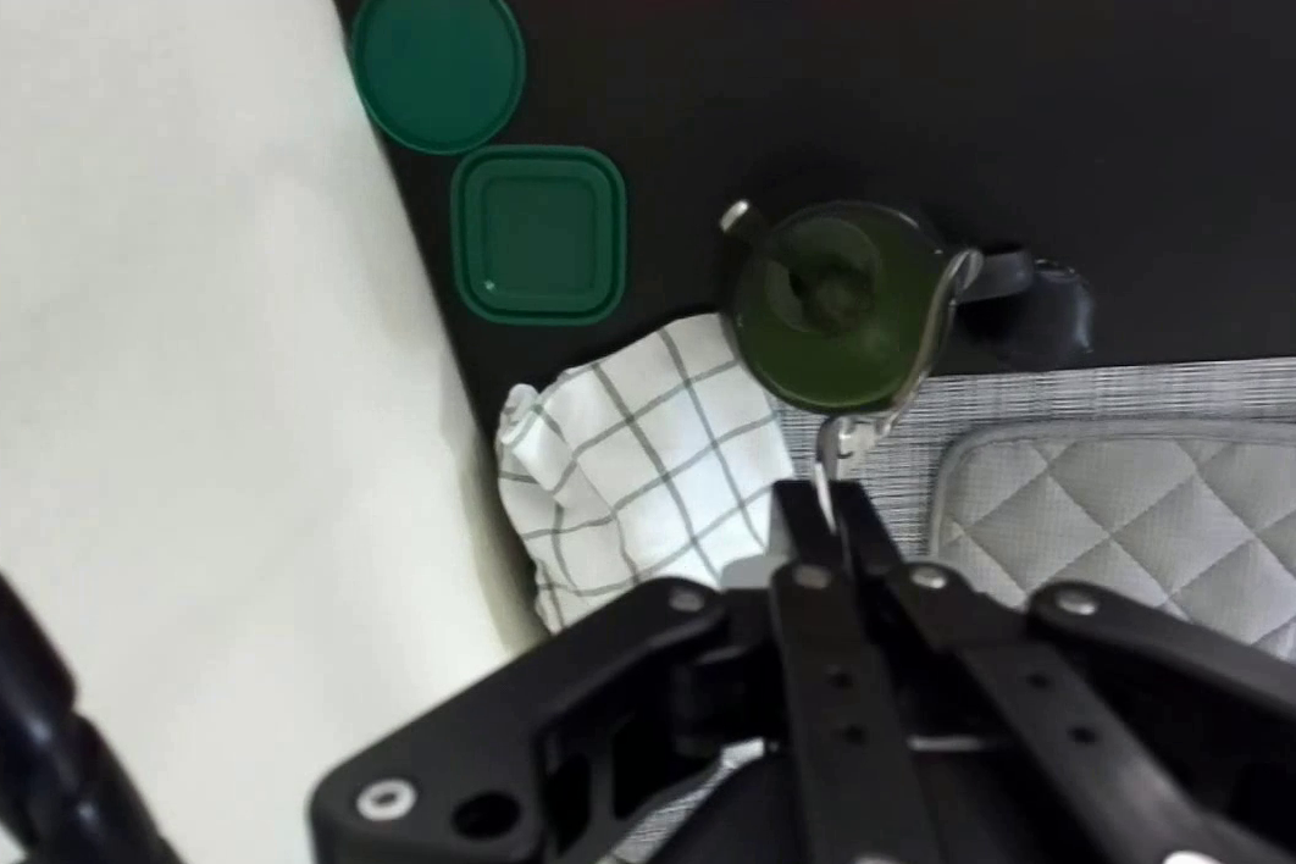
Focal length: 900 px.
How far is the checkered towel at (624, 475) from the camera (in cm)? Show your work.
Physical size: about 15.1 cm
Endpoints: (508, 514), (778, 426)
Size in the image = sqrt((778 - 508)^2 + (514 - 426)^2) = 284 px
Depth = focal length * physical size / size in the image = 900 * 15.1 / 284 = 47.9 cm
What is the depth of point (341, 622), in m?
0.344
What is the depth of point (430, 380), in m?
0.458
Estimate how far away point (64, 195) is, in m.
0.251
